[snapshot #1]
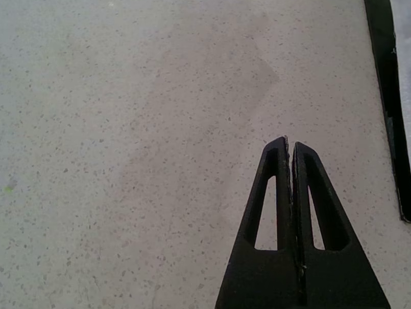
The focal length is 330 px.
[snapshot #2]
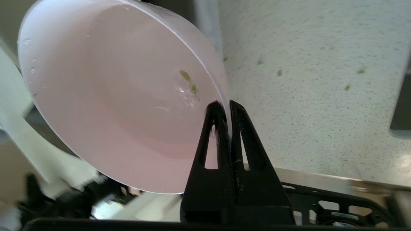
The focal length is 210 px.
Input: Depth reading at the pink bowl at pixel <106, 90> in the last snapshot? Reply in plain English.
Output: The depth is 17.3 cm.
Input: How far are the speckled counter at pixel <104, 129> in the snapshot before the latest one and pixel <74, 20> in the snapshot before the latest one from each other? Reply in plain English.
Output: It's about 19.7 cm.
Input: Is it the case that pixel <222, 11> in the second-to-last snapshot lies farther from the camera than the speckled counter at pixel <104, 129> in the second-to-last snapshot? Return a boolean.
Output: True
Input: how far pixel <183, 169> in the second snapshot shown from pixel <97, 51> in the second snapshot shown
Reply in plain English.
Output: approx 11.2 cm
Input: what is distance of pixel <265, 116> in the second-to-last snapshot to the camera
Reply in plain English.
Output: I'd estimate 36.5 cm.
